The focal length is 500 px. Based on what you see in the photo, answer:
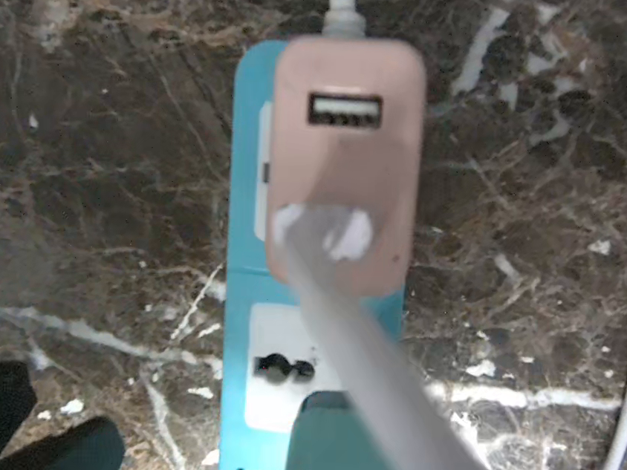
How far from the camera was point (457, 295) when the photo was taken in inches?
6.14

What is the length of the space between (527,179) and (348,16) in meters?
0.069

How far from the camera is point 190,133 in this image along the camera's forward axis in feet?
0.556

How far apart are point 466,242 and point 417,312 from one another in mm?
26

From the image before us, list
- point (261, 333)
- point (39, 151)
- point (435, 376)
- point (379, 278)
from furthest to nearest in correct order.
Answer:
point (39, 151) > point (435, 376) > point (261, 333) > point (379, 278)

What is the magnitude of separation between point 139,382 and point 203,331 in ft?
0.098

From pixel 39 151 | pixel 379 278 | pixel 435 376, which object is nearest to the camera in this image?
pixel 379 278

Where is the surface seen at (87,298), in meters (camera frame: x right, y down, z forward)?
(-0.078, 0.021, 0.179)

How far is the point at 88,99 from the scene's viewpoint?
0.175m

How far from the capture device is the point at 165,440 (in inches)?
6.99

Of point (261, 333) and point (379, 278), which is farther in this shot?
point (261, 333)

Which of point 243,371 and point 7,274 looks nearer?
point 243,371

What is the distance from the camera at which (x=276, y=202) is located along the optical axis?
0.286ft

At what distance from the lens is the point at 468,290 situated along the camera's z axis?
0.155 metres

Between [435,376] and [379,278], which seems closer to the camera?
[379,278]

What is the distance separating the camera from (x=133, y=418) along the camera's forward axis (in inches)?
7.06

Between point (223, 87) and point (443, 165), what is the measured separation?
0.241 feet

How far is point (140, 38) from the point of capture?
17.0cm

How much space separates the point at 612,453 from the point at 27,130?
213 mm

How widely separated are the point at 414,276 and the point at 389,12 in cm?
7.6

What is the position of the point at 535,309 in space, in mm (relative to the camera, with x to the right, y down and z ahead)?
(71, 23, 152)

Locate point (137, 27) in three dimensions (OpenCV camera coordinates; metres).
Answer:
(-0.055, -0.061, 0.171)

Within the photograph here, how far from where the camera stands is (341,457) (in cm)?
7.8
